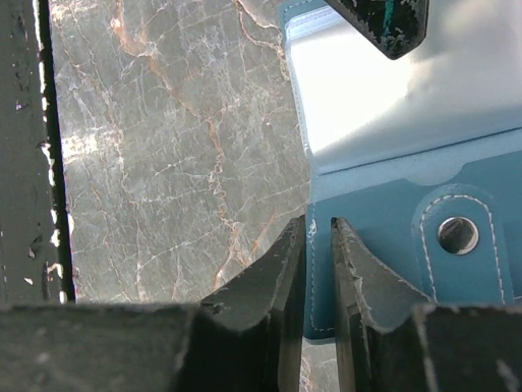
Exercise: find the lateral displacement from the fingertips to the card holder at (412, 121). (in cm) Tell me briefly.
Probably 3.7 centimetres right.
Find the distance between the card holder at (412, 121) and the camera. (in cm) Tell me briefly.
Somewhere near 17.3 centimetres.
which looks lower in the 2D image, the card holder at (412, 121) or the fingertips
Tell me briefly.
The fingertips are lower in the 2D image.
